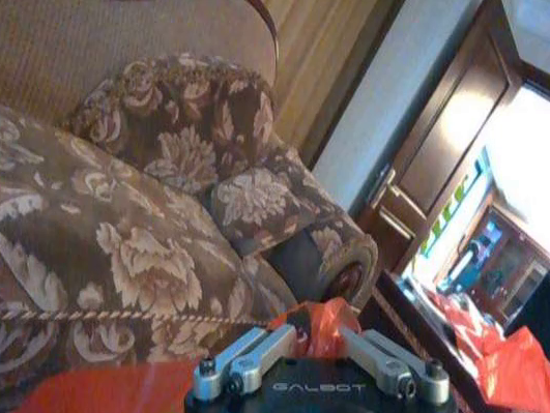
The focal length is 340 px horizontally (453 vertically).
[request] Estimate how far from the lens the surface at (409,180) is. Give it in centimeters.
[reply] 247.8 centimeters
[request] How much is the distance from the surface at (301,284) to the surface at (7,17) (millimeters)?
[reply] 1202 millimeters
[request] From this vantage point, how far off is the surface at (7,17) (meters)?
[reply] 1.104 meters
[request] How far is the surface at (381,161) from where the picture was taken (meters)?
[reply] 2.458 meters
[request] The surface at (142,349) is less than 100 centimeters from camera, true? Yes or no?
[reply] Yes
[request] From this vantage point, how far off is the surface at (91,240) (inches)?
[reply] 29.9 inches
